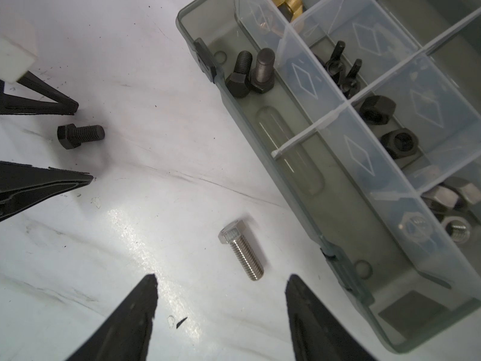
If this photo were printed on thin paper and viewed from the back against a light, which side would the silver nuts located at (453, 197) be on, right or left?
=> left
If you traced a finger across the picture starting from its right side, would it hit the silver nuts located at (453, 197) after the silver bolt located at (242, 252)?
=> no
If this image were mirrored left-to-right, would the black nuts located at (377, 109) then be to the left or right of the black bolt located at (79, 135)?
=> left
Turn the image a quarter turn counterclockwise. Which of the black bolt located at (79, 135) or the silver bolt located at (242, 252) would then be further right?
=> the silver bolt
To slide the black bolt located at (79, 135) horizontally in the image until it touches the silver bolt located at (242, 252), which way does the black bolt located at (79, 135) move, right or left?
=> right
